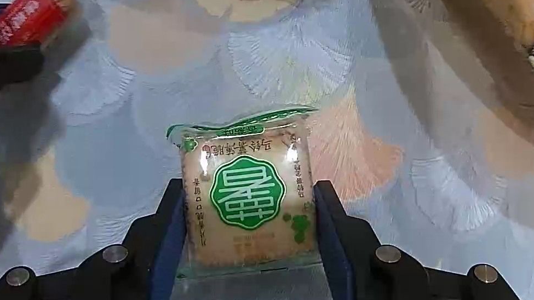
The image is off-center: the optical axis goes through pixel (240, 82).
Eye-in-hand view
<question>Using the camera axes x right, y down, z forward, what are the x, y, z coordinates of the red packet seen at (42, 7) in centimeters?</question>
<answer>(-9.5, -4.5, 13.5)</answer>
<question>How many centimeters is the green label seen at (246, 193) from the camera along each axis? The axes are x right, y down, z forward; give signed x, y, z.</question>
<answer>(0.1, 2.9, 10.5)</answer>
